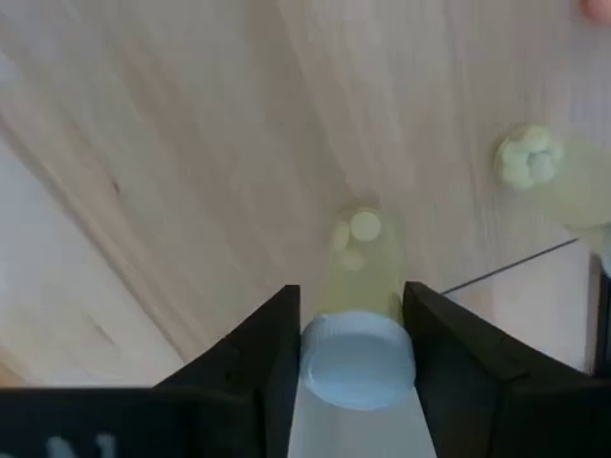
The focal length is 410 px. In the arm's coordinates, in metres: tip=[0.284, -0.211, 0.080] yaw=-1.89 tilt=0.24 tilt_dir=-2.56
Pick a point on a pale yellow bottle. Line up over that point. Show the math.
Pale yellow bottle: at (358, 370)
Going straight down, the gripper lands at: (350, 300)
Gap right in the picture ≈ -0.006 m
Gap up in the picture ≈ 0.001 m
Picture right, in the arm's axes = (cos(yaw), sin(yaw)) = (cos(-1.89), sin(-1.89)) = (-0.314, -0.949)
Picture up, in the arm's axes = (-sin(yaw), cos(yaw)) = (0.949, -0.314)
Move = gap right * picture right + gap up * picture up = -0.006 * (-0.314, -0.949) + 0.001 * (0.949, -0.314) = (0.003, 0.005) m
Goal = tip + move = (0.284, -0.211) + (0.003, 0.005) = (0.287, -0.206) m
Length of the move = sqrt(0.003^2 + 0.005^2) = 0.006 m
Already lined up (within 0.02 m)? 0.006 < 0.02, so yes
